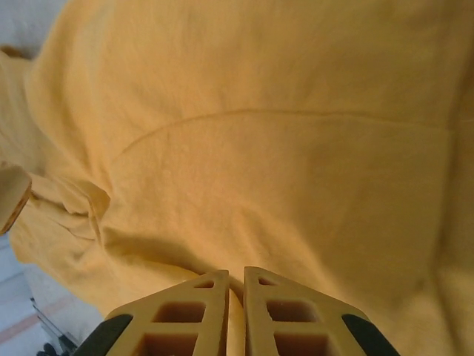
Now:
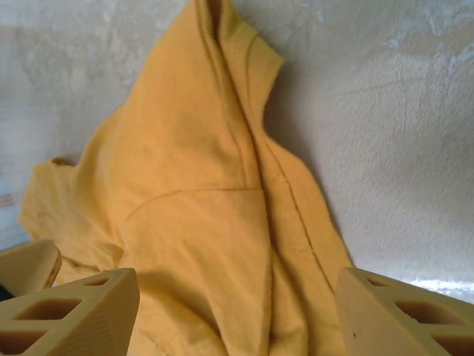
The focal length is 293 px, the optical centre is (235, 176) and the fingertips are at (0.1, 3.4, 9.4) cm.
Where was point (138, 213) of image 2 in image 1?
[149, 144]
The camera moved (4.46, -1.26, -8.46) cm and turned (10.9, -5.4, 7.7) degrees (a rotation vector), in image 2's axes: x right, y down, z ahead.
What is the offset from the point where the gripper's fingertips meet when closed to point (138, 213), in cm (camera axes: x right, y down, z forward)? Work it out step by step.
Match in image 1: (149, 144)
Lens distortion: small
Without the rotation = (149, 144) rotated by (-10.9, 5.4, -7.7) degrees = (179, 210)
Disparity in x = 179 - 138 = 41 px
Pixels from centre = 179 - 235 = -56 px
Depth = (focal length × move right - pixels from centre × move ahead) / disparity = (293 × 4.46 - (-56) × (-8.46)) / 41 = (1306.78 - 473.76) / 41 = 833.02 / 41 = 20.3 cm
Right of the camera = (x - centre x) × depth / focal length = (138 - 235) × 20.3 / 293 = -6.7 cm
Down from the camera = (y - centre y) × depth / focal length = (213 - 176) × 20.3 / 293 = 2.6 cm
From the fingertips = (right, down, depth) - fingertips = (-6.7, 2.6, 20.3) - (0.1, 3.4, 9.4) = (-6.8, -0.8, 10.9) cm
Between the fingers? no
